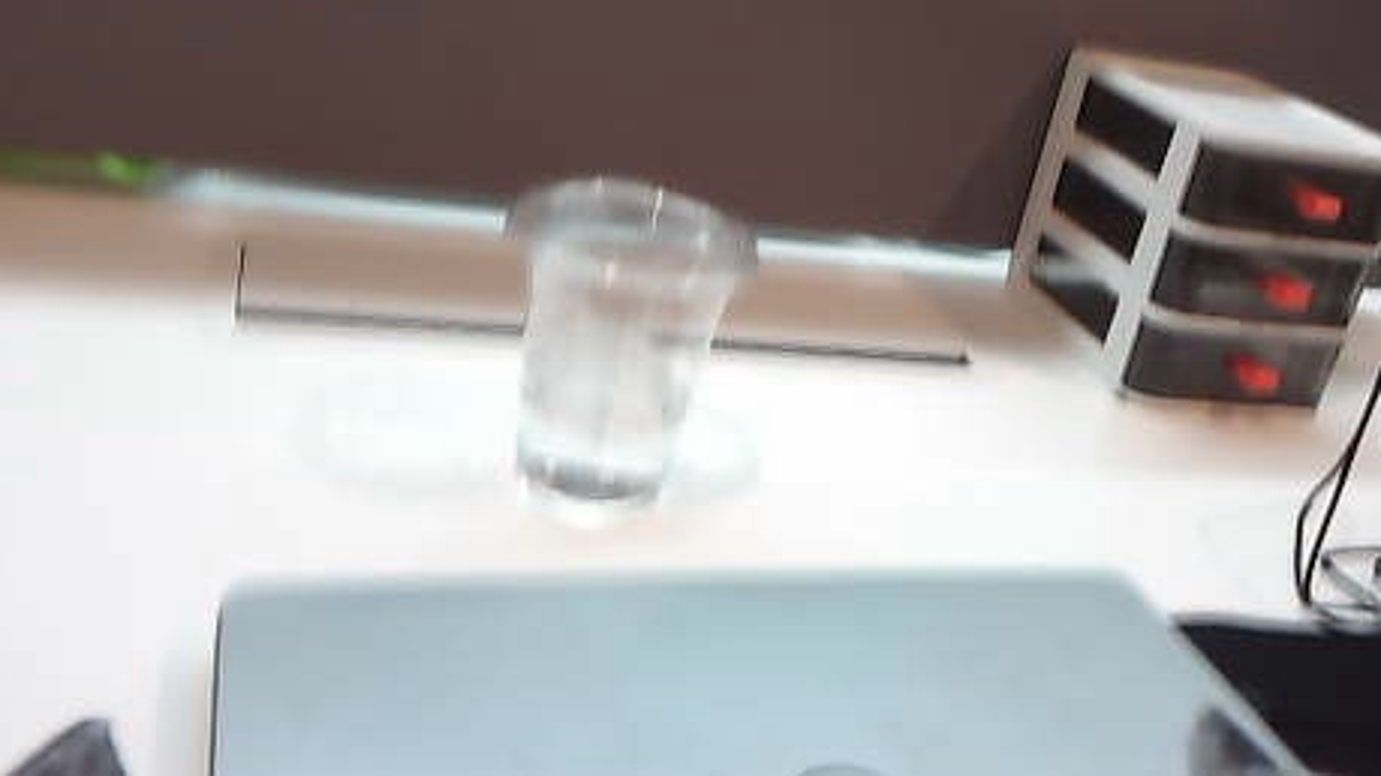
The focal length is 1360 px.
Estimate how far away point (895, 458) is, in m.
0.62
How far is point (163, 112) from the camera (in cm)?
68.9
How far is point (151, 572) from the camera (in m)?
0.44
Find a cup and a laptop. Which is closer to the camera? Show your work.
Cup: at (618, 353), depth ≈ 49.1 cm
Laptop: at (699, 759), depth ≈ 38.0 cm
Compare the depths: 38.0 < 49.1
Closer to the camera: laptop
